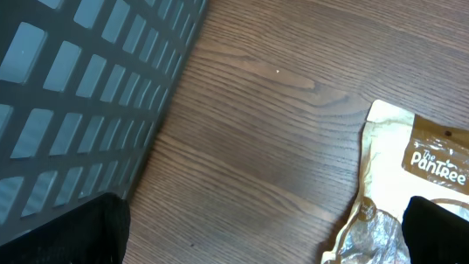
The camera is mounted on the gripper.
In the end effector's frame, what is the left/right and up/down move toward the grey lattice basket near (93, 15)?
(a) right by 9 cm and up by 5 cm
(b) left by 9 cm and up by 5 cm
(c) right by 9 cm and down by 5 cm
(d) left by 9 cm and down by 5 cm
(b) left by 9 cm and up by 5 cm

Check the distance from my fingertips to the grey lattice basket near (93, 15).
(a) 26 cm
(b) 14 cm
(b) 14 cm

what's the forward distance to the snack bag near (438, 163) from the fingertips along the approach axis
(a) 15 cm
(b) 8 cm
(a) 15 cm

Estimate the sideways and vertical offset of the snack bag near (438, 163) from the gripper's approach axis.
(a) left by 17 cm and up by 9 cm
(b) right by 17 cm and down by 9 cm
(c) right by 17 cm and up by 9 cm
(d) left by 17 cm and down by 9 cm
(b) right by 17 cm and down by 9 cm

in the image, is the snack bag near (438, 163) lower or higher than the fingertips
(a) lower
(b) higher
(b) higher

